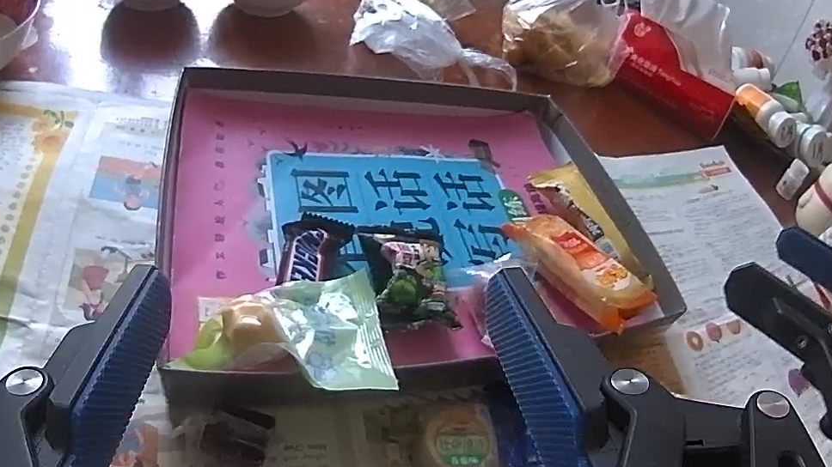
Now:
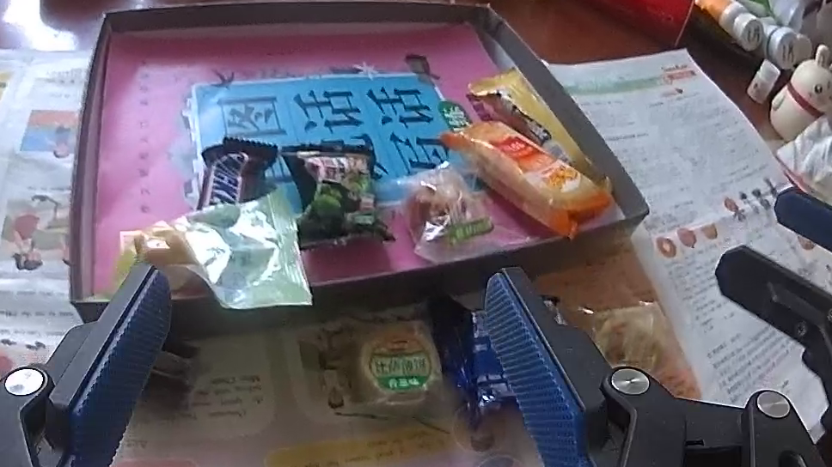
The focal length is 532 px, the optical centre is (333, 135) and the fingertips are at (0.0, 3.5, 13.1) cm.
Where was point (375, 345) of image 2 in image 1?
[440, 425]
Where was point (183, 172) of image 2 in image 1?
[258, 241]
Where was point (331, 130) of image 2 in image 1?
[400, 211]
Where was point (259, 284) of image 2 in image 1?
[344, 365]
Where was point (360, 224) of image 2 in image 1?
[432, 310]
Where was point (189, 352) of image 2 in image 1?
[266, 421]
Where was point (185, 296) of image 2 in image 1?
[271, 371]
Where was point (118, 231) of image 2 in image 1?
[194, 295]
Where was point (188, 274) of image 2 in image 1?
[278, 351]
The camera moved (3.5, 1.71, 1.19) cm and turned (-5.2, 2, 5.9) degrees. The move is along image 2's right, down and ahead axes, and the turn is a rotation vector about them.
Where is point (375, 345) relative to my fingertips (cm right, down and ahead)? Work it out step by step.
Same point in image 1: (440, 425)
Lens distortion: too large to triangulate
Depth by eye ~ 21.0 cm
Right of the camera ~ 1.7 cm
Down from the camera ~ 8.8 cm
From the fingertips = (right, down, depth) - fingertips = (1.7, 8.8, 21.0) - (0.0, 3.5, 13.1) = (1.7, 5.3, 7.9) cm
Between the fingers? no
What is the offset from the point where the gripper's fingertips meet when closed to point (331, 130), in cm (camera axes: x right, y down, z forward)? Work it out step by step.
Same point in image 1: (400, 211)
Lens distortion: small
Corrected for the turn = (400, 211) rotated by (5.2, -2, -5.9) degrees = (386, 156)
Shift in x = 386 - 331 = 55 px
Pixels from centre = 386 - 333 = 53 px
Depth = (focal length * move right - pixels from centre * move ahead) / shift = (532 * 3.5 - 53 * 1.19) / 55 = (1862 - 63.07) / 55 = 1798.93 / 55 = 32.7 cm
Right of the camera = (x - centre x) * depth / focal length = (331 - 333) * 32.7 / 532 = -0.1 cm
Down from the camera = (y - centre y) * depth / focal length = (130 - 135) * 32.7 / 532 = -0.3 cm
From the fingertips = (right, down, depth) - fingertips = (-0.1, -0.3, 32.7) - (0.0, 3.5, 13.1) = (-0.1, -3.8, 19.6) cm
Between the fingers? no
